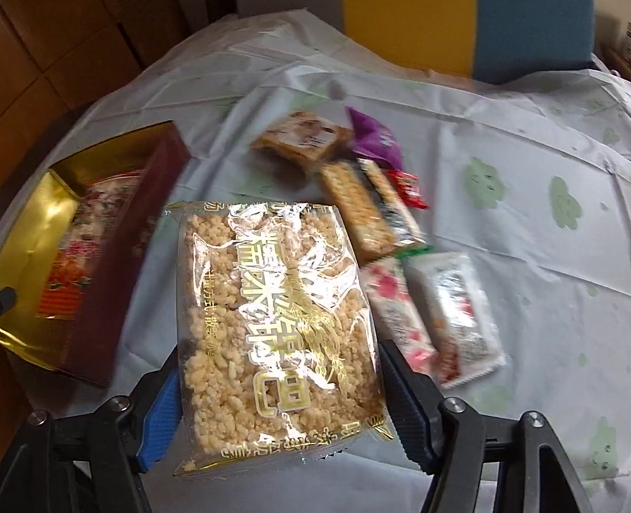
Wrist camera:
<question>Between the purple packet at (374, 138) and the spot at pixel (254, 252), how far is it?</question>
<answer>roughly 6.9 inches</answer>
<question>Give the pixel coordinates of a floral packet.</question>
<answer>(396, 306)</answer>
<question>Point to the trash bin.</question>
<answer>I don't see any trash bin in this image.</answer>
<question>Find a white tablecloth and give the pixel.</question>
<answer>(539, 262)</answer>
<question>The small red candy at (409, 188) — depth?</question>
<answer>I'd estimate 9.2 inches.</answer>
